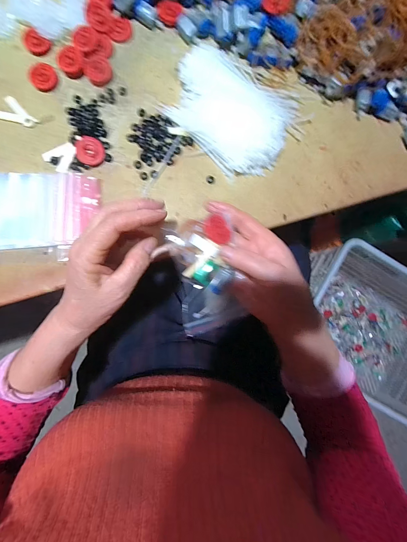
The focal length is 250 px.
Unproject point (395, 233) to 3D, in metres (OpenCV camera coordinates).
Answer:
(0.520, -0.103, 0.680)

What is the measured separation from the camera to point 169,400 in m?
0.28

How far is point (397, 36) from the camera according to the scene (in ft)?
0.92

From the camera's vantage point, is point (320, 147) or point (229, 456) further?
point (320, 147)

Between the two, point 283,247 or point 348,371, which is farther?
point 348,371

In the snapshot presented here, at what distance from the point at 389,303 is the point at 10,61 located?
1.28 m

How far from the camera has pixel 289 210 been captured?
327 millimetres

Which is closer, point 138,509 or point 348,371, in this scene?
point 138,509

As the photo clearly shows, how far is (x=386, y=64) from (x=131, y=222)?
35.6 cm

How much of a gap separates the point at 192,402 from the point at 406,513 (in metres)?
0.21

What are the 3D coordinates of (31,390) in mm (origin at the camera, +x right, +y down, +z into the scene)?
(-174, 121, 254)

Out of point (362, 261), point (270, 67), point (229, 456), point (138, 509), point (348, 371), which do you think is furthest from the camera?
point (362, 261)

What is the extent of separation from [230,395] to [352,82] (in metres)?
0.42

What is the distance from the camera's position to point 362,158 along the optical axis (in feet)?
1.11

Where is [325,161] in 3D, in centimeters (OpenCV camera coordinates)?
(16.4, -14.6, 33.6)

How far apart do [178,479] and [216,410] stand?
8.2 centimetres

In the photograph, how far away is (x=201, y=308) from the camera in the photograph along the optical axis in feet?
0.85

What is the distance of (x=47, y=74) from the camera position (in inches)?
12.28

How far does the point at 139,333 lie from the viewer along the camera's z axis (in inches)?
16.43

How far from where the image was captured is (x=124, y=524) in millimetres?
166

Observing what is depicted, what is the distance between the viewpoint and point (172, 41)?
333mm

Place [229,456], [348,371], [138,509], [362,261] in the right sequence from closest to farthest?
1. [138,509]
2. [229,456]
3. [348,371]
4. [362,261]

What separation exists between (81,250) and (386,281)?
3.471 feet
